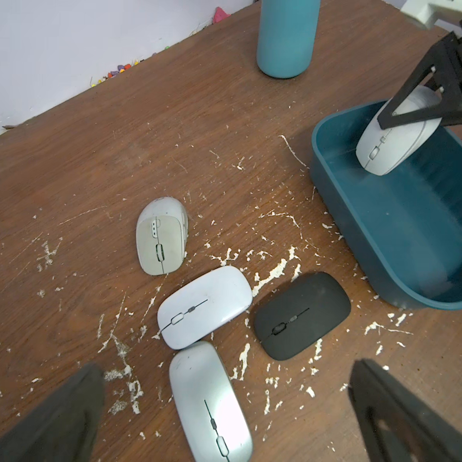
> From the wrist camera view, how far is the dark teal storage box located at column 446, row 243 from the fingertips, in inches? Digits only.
14.1
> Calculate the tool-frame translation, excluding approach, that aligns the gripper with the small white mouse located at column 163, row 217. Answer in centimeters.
7.1 to the left, 4.6 down
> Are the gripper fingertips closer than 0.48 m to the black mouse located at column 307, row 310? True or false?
True
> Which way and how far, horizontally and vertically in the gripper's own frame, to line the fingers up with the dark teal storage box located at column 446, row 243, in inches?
10.9 to the right, 2.9 down
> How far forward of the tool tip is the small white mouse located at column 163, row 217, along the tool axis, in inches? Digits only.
9.0
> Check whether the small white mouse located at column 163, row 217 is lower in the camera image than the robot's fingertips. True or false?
False
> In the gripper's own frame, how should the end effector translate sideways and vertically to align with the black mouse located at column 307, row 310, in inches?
3.6 to the right, 4.4 down
